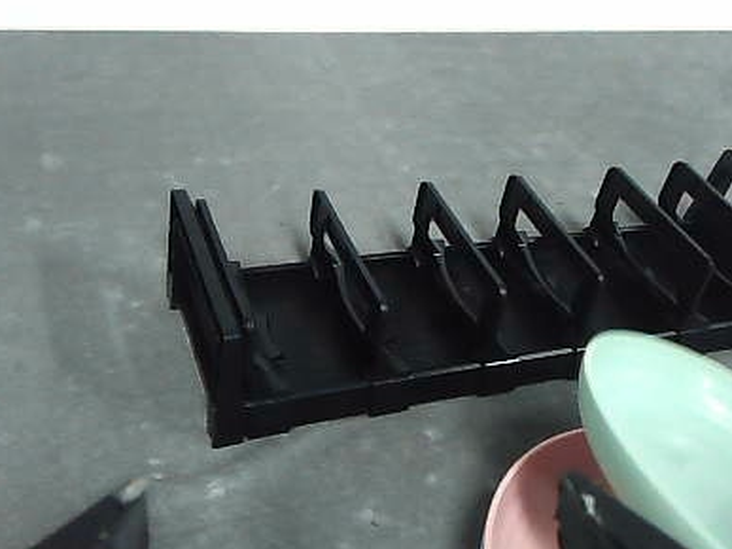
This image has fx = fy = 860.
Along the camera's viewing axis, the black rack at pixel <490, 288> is 461mm out.
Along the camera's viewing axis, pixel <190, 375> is 469mm out.
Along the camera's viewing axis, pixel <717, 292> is 569mm out.
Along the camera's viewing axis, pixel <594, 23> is 926mm out.
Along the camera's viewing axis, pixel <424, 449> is 459mm out.
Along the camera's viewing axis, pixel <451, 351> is 506mm out.
